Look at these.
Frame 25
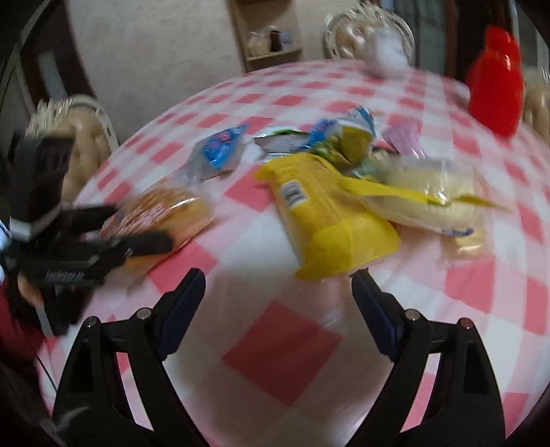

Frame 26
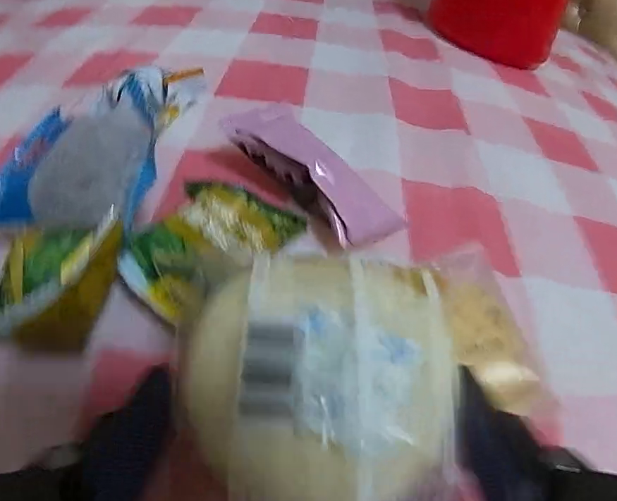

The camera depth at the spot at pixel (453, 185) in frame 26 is 21.3cm.
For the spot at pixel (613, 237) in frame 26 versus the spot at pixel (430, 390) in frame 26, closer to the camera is the spot at pixel (430, 390) in frame 26.
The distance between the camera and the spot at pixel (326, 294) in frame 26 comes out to 10.3cm.
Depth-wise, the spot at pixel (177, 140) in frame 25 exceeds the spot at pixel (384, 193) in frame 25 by 23.2cm.
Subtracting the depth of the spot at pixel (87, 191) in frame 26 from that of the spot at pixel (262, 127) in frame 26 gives 4.4cm.
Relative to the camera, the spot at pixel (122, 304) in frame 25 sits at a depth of 14.3cm.
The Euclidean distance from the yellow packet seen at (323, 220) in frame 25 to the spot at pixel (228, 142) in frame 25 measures 14.8cm.
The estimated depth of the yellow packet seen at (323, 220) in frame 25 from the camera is 12.1cm.
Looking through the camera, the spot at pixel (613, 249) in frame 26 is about 20.1cm away.
